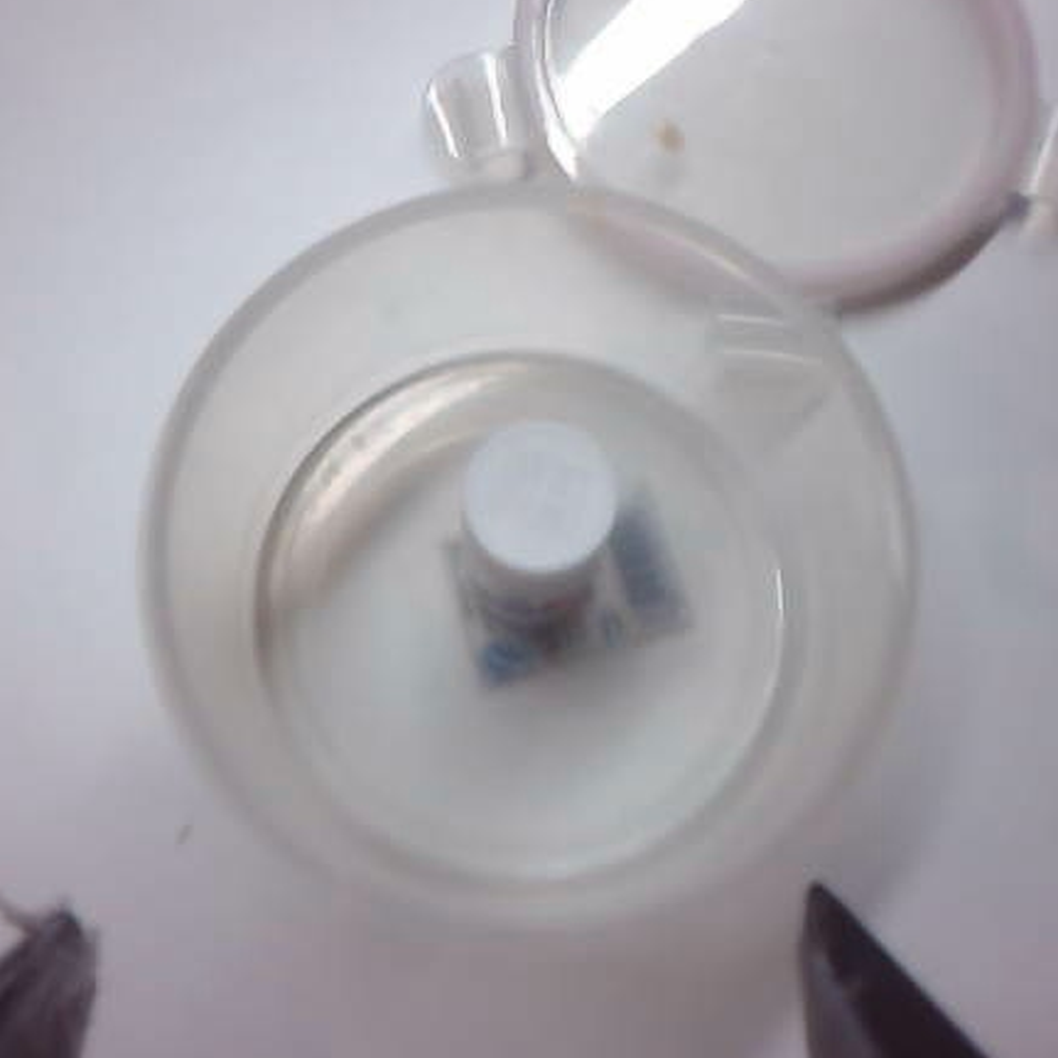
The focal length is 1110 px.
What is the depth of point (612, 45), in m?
0.339
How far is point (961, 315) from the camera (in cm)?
32.3
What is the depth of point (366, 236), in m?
0.242
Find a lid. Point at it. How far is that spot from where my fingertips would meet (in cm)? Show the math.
Where the fingertips would meet: at (439, 940), depth ≈ 9.5 cm
Lid: at (803, 74), depth ≈ 33.9 cm
Ahead = object depth - fingertip depth = 33.9 - 9.5 = 24.4 cm
Right of the fingertips ≈ 8.7 cm
Down from the fingertips ≈ -16.5 cm
Straight-line distance = √(ahead² + right² + down²) = √(24.4² + 8.7² + (-16.5)²) = 30.7 cm
